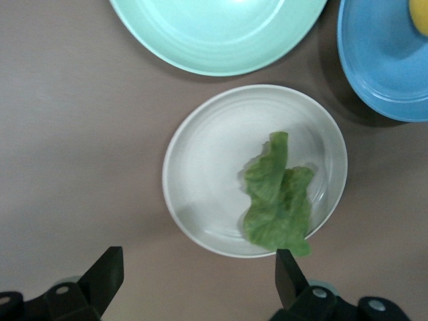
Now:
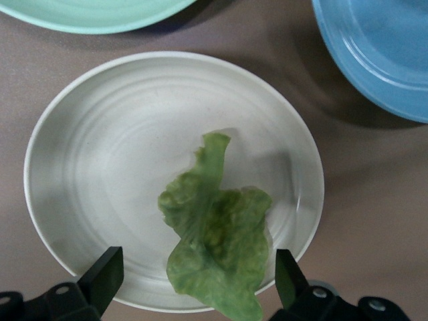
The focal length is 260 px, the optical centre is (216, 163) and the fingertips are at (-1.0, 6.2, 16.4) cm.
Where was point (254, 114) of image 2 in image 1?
[302, 119]
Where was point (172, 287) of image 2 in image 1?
[244, 241]
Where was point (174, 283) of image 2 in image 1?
[248, 235]
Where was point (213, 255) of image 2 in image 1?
[282, 208]
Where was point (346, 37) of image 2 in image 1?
[356, 74]
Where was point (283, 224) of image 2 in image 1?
[319, 191]
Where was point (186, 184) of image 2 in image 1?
[264, 163]
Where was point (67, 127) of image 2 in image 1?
[189, 130]
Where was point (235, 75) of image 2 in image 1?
[295, 97]
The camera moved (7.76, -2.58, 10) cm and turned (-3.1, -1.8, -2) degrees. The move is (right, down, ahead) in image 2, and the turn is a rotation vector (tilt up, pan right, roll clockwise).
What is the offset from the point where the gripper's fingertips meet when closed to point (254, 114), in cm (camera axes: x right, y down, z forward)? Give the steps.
Match in image 1: (302, 119)
Lens distortion: small
Corrected for the turn = (302, 119) rotated by (3.1, 1.8, 2) degrees = (314, 107)
Parallax in x = 314 - 254 = 60 px
Pixels from centre = 314 - 216 = 98 px
Depth = (focal length × move right - pixels from centre × move ahead) / parallax = (260 × 7.76 - 98 × 10) / 60 = (2017.6 - 980) / 60 = 1037.6 / 60 = 17.3 cm
Right of the camera = (x - centre x) × depth / focal length = (254 - 216) × 17.3 / 260 = 2.5 cm
Down from the camera = (y - centre y) × depth / focal length = (114 - 163) × 17.3 / 260 = -3.3 cm
From the fingertips = (right, down, depth) - fingertips = (2.5, -3.3, 17.3) - (-1.0, 6.2, 16.4) = (3.5, -9.5, 0.9) cm
Is that point where the fingertips would close? no
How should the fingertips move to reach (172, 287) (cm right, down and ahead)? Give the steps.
Match in image 1: (244, 241)
Lens distortion: small
Corrected for the turn = (244, 241) rotated by (3.1, 1.8, 2) degrees = (249, 227)
Parallax in x = 249 - 172 = 77 px
Pixels from centre = 249 - 216 = 33 px
Depth = (focal length × move right - pixels from centre × move ahead) / parallax = (260 × 7.76 - 33 × 10) / 77 = (2017.6 - 330) / 77 = 1687.6 / 77 = 21.9 cm
Right of the camera ≈ -3.7 cm
Down from the camera ≈ 10.6 cm
From the fingertips = (right, down, depth) - fingertips = (-3.7, 10.6, 21.9) - (-1.0, 6.2, 16.4) = (-2.7, 4.4, 5.5) cm
Is that point where the fingertips would close? no
